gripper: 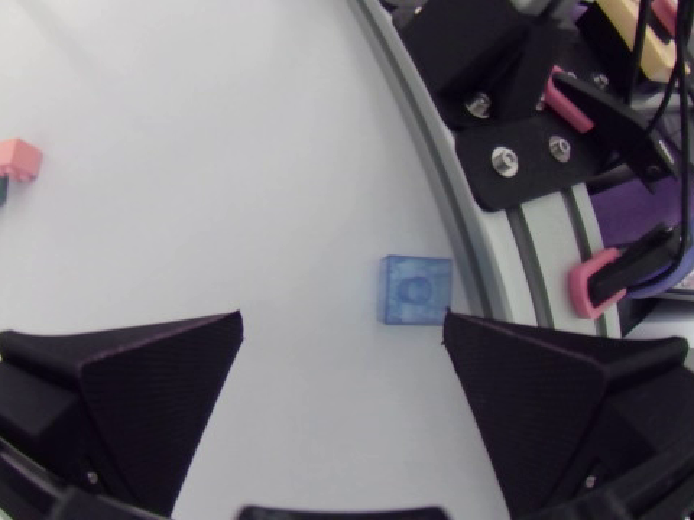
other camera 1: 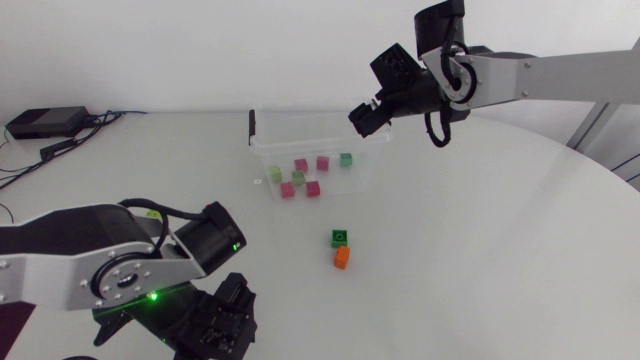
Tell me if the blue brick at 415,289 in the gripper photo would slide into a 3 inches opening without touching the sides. Yes.
